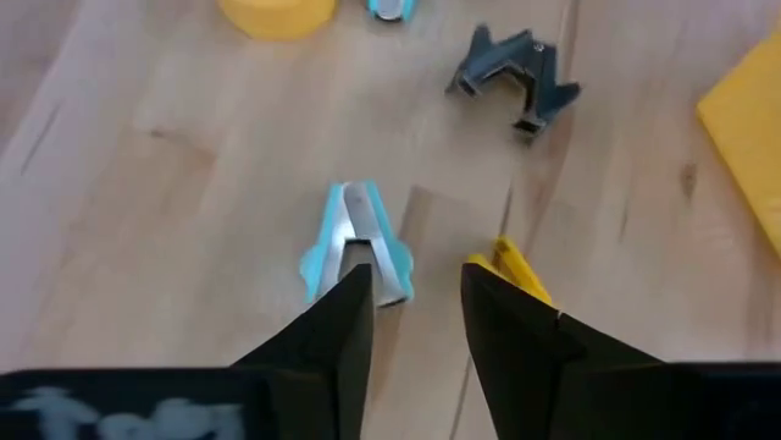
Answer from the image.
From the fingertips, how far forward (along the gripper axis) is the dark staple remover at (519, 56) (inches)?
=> Approx. 3.9 in.
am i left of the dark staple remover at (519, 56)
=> Yes.
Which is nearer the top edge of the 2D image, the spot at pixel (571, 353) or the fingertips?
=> The fingertips.
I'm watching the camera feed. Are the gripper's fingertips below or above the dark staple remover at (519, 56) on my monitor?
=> Below.
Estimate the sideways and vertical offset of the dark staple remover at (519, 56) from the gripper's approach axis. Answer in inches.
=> Right by 1.9 in, then up by 2.4 in.
